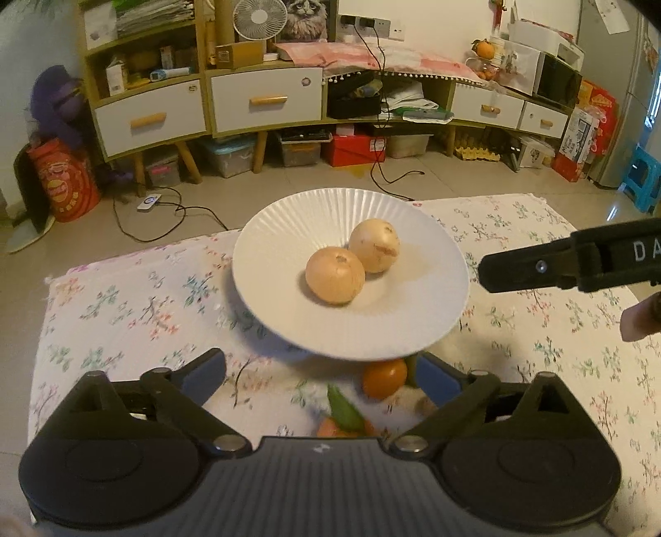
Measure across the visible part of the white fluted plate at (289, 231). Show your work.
Real size ≈ 20.6 cm
Opposite edges: (232, 254), (469, 294)
Size in the image = √((469 - 232)² + (294 - 254)²) = 240 px
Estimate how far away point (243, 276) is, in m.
0.245
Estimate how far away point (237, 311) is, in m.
0.258
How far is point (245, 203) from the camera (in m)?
0.946
